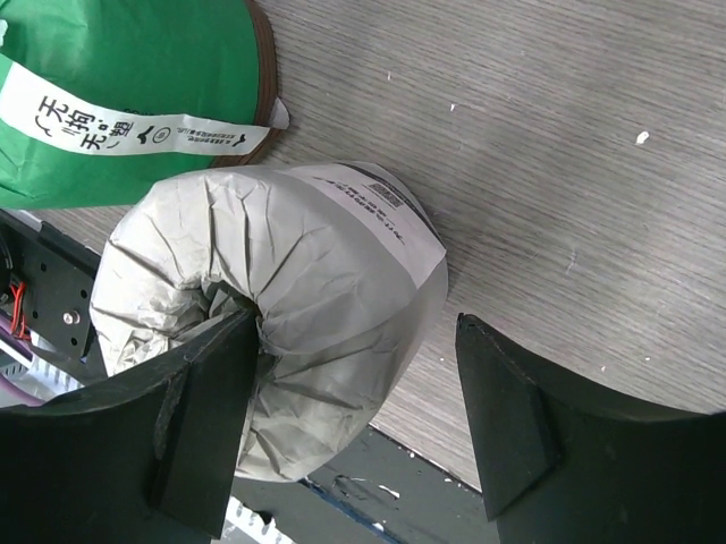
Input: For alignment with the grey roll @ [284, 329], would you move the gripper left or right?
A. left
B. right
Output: A
